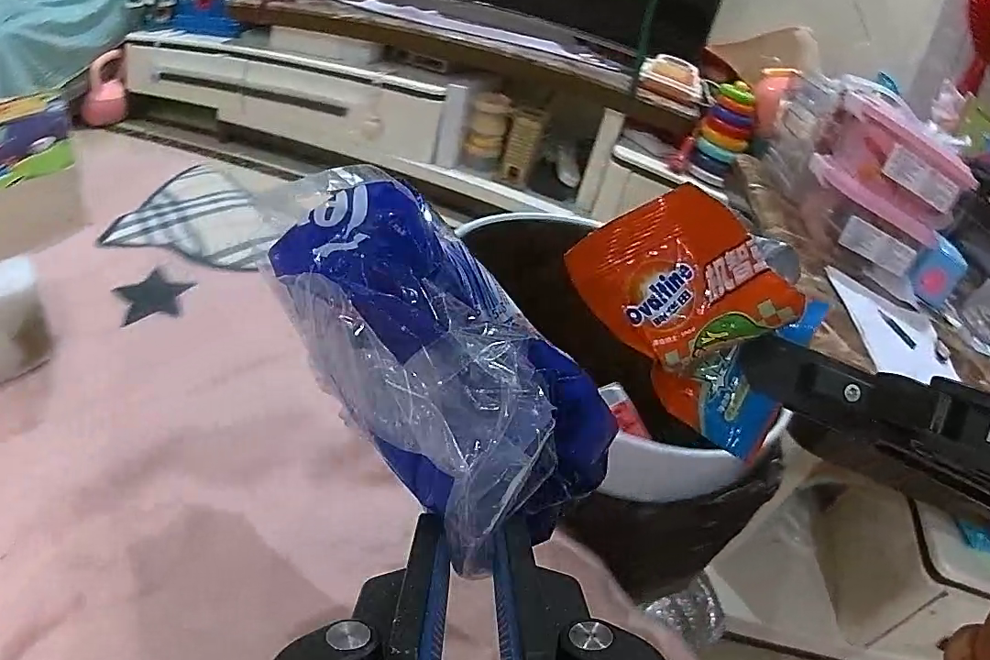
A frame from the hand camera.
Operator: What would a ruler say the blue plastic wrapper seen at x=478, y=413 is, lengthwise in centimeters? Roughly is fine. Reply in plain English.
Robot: Looks like 9 centimetres.
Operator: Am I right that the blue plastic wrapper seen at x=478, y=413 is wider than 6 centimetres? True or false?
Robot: false
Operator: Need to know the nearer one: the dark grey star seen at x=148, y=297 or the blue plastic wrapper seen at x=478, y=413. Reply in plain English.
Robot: The blue plastic wrapper is the nearer one.
